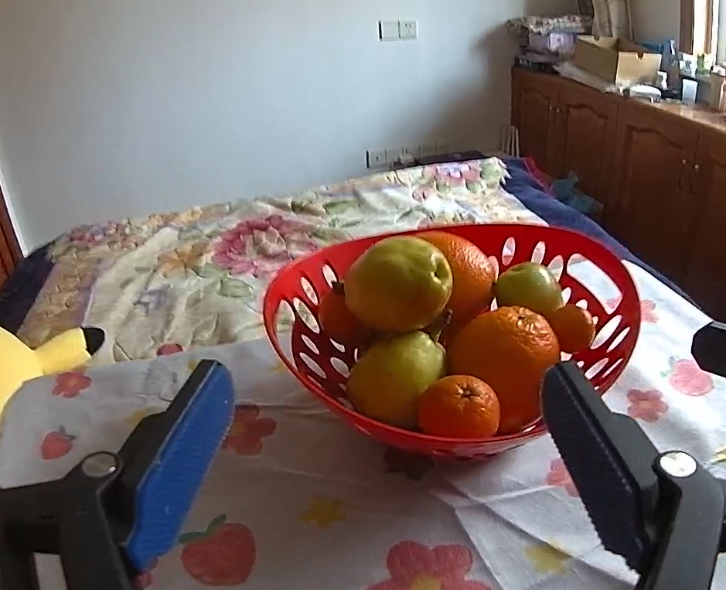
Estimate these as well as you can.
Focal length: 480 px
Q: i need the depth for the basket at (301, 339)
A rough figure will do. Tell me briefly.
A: Around 320 mm.
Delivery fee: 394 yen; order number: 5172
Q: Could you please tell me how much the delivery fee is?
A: 394 yen
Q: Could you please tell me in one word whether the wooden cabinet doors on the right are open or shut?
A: Shut
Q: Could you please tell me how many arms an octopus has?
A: An octopus has eight arms.
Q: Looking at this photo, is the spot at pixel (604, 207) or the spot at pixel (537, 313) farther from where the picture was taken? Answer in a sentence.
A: The spot at pixel (604, 207) sits farther back.
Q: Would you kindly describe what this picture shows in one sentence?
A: A red basket of orange and yellow-green fruit sits on a patterned white cloth between two gripper fingers, with a flowery bedspread and wooden cabinets behind it.
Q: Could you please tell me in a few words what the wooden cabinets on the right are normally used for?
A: Storing household items
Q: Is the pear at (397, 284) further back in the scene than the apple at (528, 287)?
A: no
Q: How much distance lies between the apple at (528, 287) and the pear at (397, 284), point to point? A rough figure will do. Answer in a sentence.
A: It's about 109 mm.
